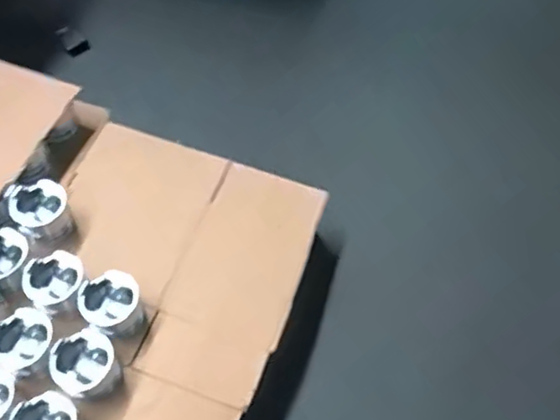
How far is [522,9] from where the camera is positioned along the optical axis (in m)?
2.209

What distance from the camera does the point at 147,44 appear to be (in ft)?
6.408

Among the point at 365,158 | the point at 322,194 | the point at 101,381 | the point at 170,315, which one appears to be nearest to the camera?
the point at 101,381

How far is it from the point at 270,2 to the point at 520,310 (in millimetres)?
1387

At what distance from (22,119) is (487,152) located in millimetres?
1639

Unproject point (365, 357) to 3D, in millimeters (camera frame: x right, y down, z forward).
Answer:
(310, 539, 2211)

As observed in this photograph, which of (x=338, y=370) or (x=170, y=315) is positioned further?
(x=338, y=370)

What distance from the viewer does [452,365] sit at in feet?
7.055

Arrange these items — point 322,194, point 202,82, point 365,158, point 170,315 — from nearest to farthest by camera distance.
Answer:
point 170,315, point 322,194, point 202,82, point 365,158

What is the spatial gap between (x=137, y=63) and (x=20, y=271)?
971 mm

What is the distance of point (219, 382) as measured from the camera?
45.64 inches

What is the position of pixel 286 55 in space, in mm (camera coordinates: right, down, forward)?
(22, -544, 2120)

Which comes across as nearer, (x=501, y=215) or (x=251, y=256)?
(x=251, y=256)

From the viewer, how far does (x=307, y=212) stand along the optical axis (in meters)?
1.369

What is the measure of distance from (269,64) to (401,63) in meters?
0.537

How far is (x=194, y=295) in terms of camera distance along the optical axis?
4.180 ft

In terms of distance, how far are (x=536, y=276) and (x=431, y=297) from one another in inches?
14.40

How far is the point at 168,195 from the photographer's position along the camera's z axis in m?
1.414

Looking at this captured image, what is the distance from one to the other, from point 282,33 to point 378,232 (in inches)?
32.21

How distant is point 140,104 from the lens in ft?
6.576

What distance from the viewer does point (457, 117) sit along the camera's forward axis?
2282 millimetres

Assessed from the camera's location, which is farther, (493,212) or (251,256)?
(493,212)

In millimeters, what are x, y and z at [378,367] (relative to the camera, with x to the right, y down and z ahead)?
(354, 567, 2179)
